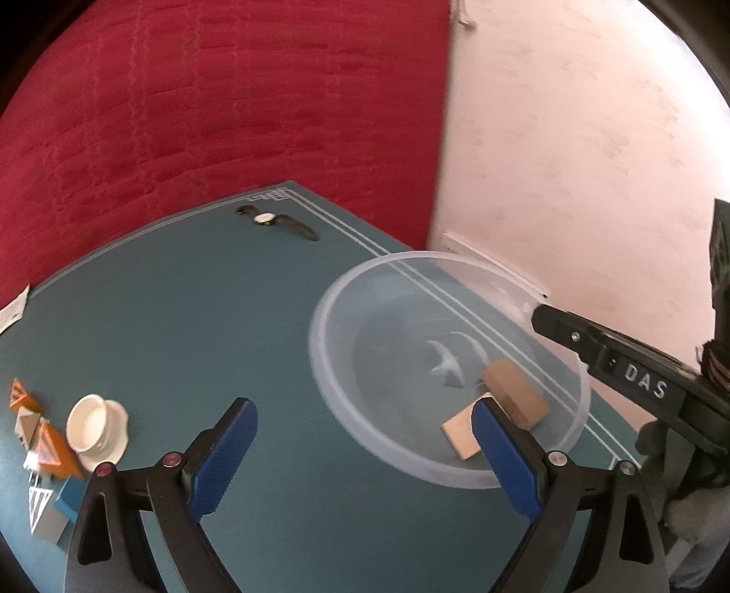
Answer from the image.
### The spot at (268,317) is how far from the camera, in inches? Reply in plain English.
From where the picture was taken, the spot at (268,317) is about 9.7 inches away.

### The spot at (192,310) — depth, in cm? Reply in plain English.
Seen from the camera, the spot at (192,310) lies at a depth of 24.5 centimetres.

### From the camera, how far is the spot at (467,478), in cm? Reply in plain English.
The spot at (467,478) sits 11.7 centimetres from the camera.

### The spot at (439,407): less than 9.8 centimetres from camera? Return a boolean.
false

